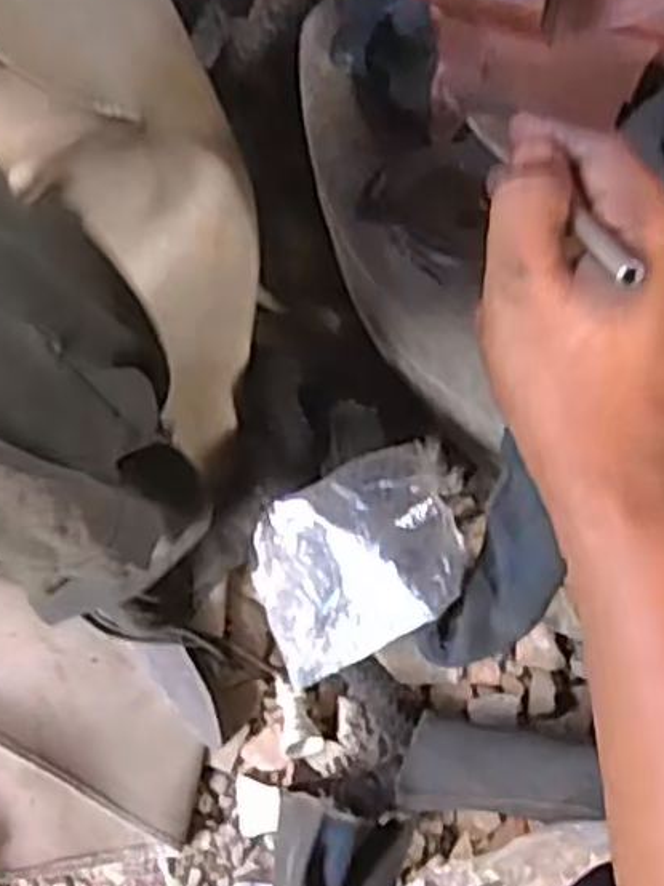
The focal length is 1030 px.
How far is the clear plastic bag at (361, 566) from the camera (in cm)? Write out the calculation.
Edges: (254, 592), (462, 487)
Real size ≈ 13.3 cm
Apparent size = √((462 − 254)² + (592 − 487)²) = 233 px
Depth = focal length × real size / apparent size = 1030 × 13.3 / 233 = 58.8 cm
